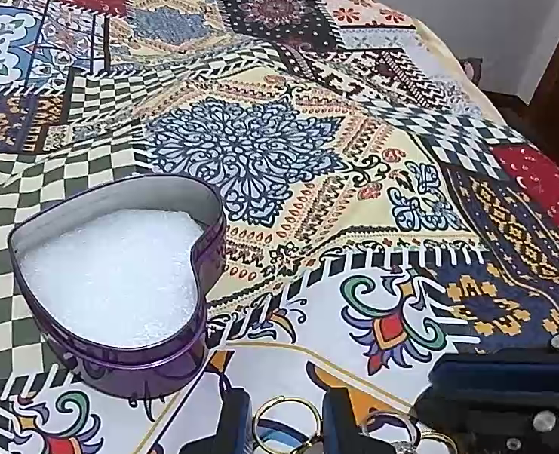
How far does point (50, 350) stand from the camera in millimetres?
183

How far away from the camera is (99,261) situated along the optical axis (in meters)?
0.19

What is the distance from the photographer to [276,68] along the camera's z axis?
0.39 meters

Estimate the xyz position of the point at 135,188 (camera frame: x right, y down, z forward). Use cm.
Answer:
(-7.0, -2.0, 21.8)

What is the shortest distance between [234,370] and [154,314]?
1.46 inches

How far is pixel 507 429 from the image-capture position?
0.12 meters

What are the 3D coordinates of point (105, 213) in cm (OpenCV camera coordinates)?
(-8.4, -0.8, 21.4)

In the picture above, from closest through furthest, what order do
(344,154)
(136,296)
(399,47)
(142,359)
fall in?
(142,359) < (136,296) < (344,154) < (399,47)

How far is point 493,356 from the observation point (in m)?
0.14

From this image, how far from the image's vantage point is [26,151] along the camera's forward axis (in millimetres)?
304

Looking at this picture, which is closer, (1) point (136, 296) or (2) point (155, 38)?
(1) point (136, 296)

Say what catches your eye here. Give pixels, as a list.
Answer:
- thin gold hoop ring [287, 425]

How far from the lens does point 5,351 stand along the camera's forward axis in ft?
0.58

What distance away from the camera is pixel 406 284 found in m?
0.19

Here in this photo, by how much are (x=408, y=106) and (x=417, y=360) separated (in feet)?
0.94

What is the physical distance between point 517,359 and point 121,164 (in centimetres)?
22.7

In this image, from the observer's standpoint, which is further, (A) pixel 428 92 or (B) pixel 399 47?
(B) pixel 399 47

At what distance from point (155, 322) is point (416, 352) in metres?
0.10
